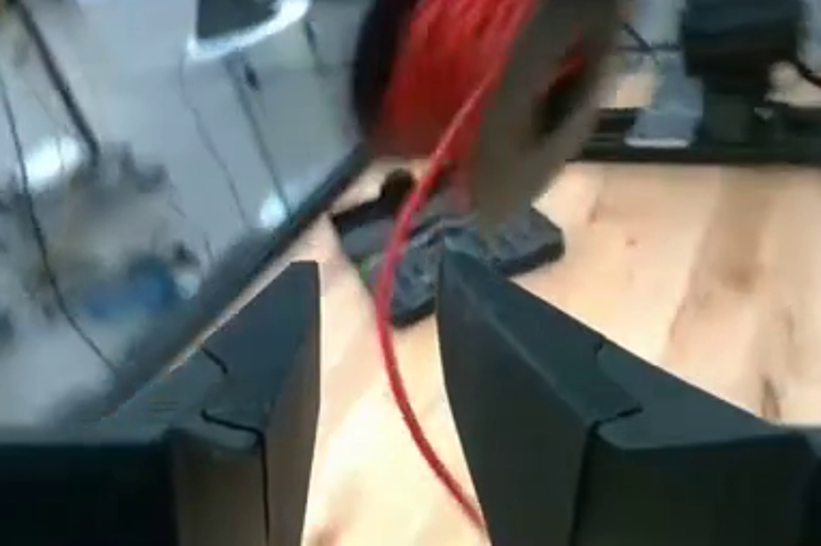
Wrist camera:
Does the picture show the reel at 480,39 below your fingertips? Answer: no
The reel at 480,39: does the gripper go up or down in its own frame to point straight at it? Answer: up
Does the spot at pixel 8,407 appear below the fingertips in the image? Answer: yes
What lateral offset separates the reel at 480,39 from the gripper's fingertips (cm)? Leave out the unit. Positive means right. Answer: 2.6
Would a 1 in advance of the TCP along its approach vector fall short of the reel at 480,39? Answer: yes
